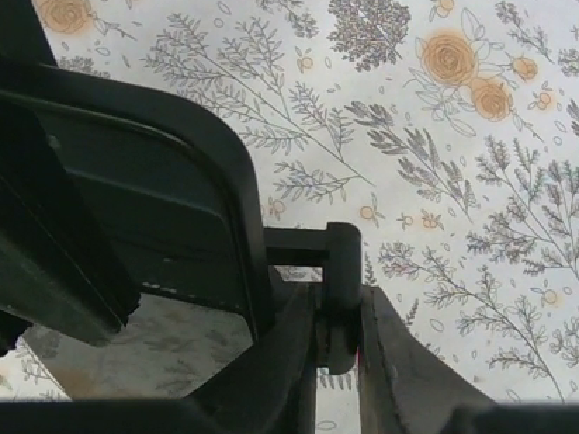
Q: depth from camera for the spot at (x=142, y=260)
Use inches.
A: 5.3
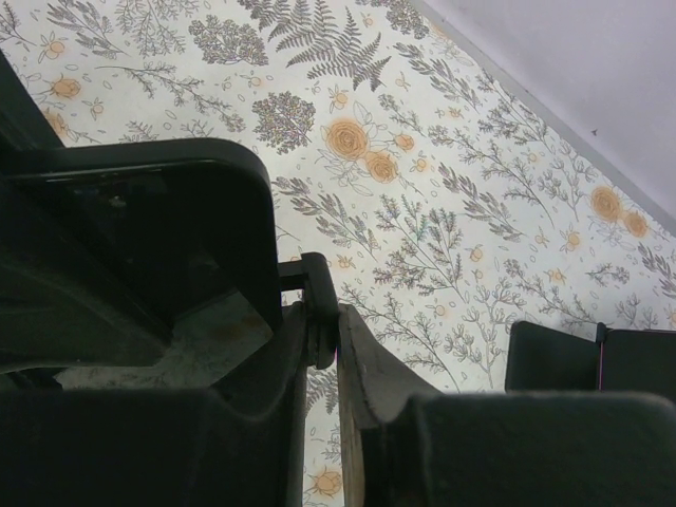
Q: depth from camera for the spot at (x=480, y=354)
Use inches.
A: 16.0
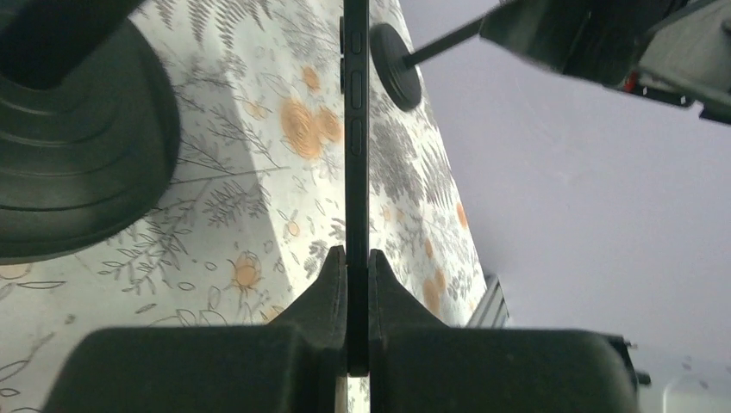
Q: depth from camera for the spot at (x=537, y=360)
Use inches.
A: 1.3
